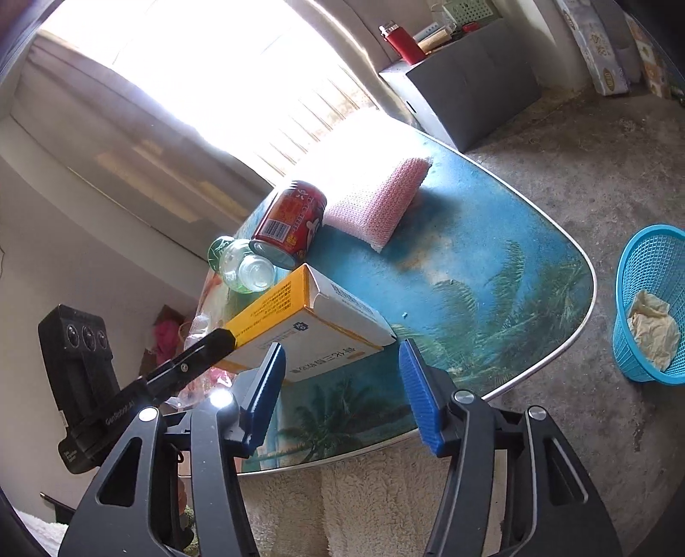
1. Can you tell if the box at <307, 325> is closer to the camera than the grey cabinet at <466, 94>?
yes
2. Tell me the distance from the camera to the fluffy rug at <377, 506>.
0.128 metres
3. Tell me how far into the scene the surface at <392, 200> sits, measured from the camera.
0.198 metres
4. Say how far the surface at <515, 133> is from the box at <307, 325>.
1.099 metres
